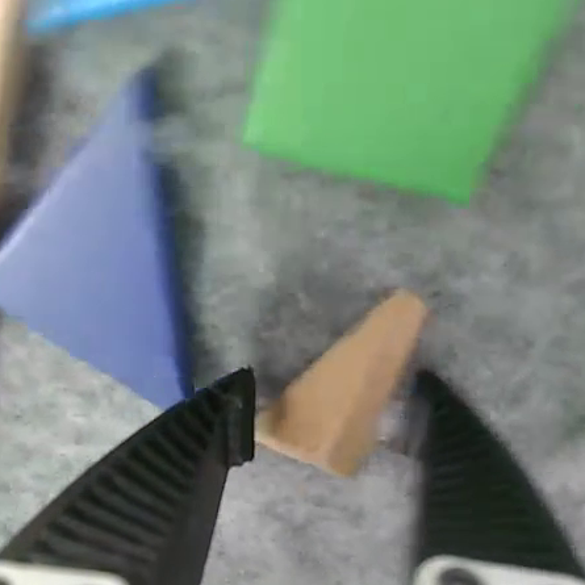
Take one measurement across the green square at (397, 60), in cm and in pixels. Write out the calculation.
Physical size ≈ 3.3 cm
Opposite edges: (268, 29), (524, 91)
Size in the image = √((524 − 268)² + (91 − 29)²) = 263 px
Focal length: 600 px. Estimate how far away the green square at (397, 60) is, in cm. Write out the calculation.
Depth = focal length × physical size / size in the image = 600 × 3.3 / 263 = 7.5 cm
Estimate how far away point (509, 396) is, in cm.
11.3
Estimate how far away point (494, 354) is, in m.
0.11
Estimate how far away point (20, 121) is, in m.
0.09
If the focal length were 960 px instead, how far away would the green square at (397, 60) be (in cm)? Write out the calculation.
Depth = focal length × physical size / size in the image = 960 × 3.3 / 263 = 12.0 cm
